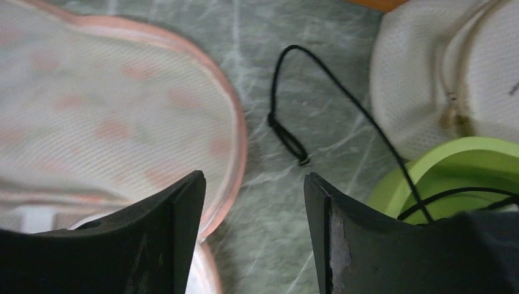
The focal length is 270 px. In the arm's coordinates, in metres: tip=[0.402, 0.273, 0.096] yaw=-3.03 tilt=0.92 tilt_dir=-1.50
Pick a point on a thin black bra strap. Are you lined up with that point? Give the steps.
Thin black bra strap: pixel (350, 95)
Going straight down, the gripper lands at: (252, 171)
Error right in the picture ≈ 0.089 m
Error up in the picture ≈ 0.069 m
Picture right, in the arm's axes = (cos(yaw), sin(yaw)) = (cos(-3.03), sin(-3.03)) = (-0.994, -0.111)
Picture up, in the arm's axes = (-sin(yaw), cos(yaw)) = (0.111, -0.994)
Move = error right · picture right + error up · picture up = 0.089 · (-0.994, -0.111) + 0.069 · (0.111, -0.994) = (-0.081, -0.078) m
Goal = tip + move = (0.402, 0.273) + (-0.081, -0.078) = (0.321, 0.195) m
Distance to move = √((-0.081)² + (-0.078)²) = 0.112 m
Lined up (within 0.02 m)? 0.112 ≥ 0.02, so no
